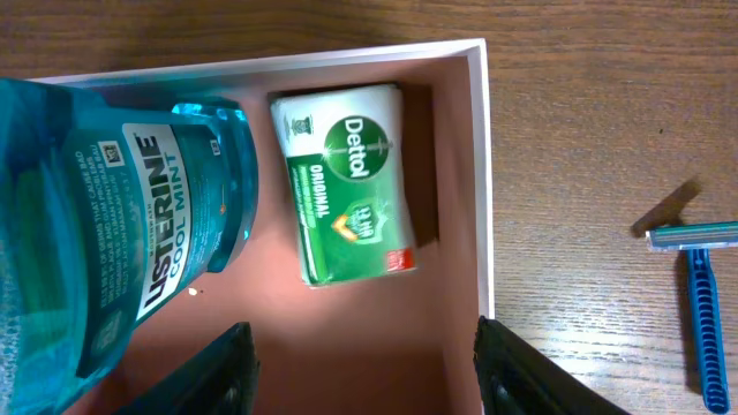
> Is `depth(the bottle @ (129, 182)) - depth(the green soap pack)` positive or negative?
Negative
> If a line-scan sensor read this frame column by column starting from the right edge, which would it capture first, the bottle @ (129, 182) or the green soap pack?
The green soap pack
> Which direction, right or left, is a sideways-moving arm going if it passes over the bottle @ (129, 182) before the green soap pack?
Right
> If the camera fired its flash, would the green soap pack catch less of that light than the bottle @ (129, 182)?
Yes
